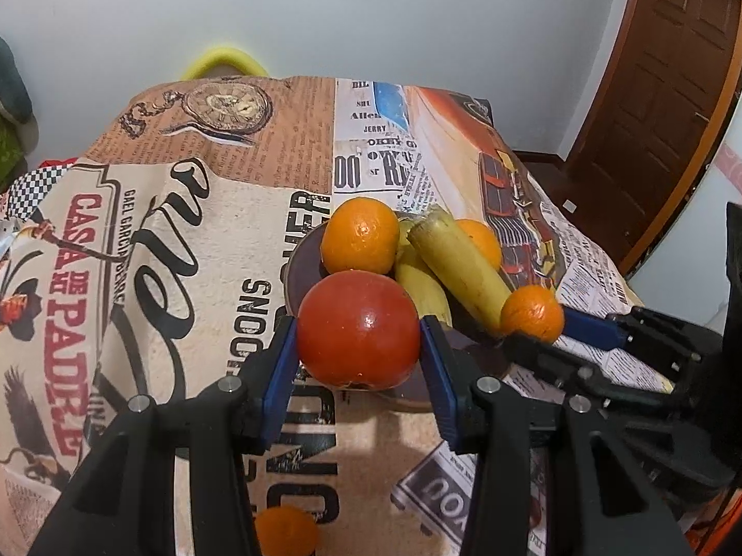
The way the printed newspaper-style cloth at (195, 241) must go, vertically in the frame, to land at the red tomato at (358, 330) is down.
Distance to the camera of the dark brown plate at (304, 262), compared with the red tomato at (358, 330): farther.
To place the printed newspaper-style cloth at (195, 241) at the red tomato at (358, 330), the robot would have to move it horizontally to the right in the image.
the depth move for the printed newspaper-style cloth at (195, 241) to reach the red tomato at (358, 330), relative to the camera, is closer
